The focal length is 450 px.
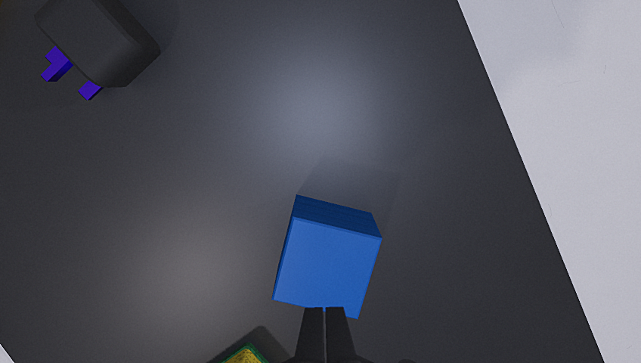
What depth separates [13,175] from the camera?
245 mm

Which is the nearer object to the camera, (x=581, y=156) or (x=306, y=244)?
(x=306, y=244)

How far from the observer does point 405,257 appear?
0.850ft

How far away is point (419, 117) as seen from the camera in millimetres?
241

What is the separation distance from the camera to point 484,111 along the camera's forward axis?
24.1 cm

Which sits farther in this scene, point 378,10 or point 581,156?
point 581,156

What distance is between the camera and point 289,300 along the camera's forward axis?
0.216 metres

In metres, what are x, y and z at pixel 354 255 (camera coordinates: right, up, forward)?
(0.016, -0.035, 0.212)

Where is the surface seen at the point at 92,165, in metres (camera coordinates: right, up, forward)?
(-0.125, 0.009, 0.245)

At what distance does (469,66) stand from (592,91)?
70 mm

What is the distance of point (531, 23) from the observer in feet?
0.767

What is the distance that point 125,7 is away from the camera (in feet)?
0.738

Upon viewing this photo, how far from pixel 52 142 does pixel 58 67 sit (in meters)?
0.055

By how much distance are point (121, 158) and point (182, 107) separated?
45 millimetres

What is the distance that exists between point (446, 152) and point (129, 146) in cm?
17.3

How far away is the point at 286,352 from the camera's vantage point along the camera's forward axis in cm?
27.2

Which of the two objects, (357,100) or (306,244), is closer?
(306,244)
